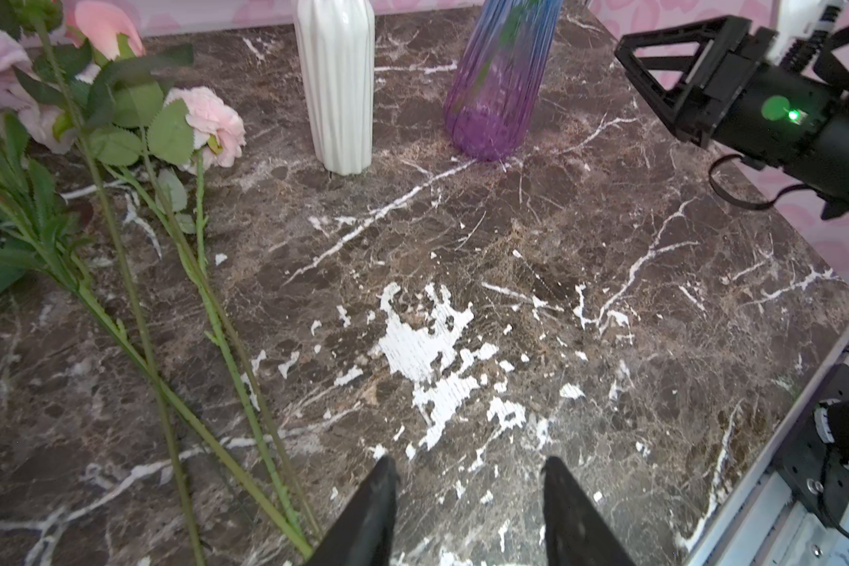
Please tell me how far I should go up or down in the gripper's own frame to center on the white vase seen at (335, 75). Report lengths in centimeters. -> It's 10.0 cm up.
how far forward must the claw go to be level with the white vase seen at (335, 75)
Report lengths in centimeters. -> About 25.2 cm.
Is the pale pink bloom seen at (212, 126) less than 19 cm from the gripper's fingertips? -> nope
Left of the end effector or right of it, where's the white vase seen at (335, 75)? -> Pretty sure it's left.
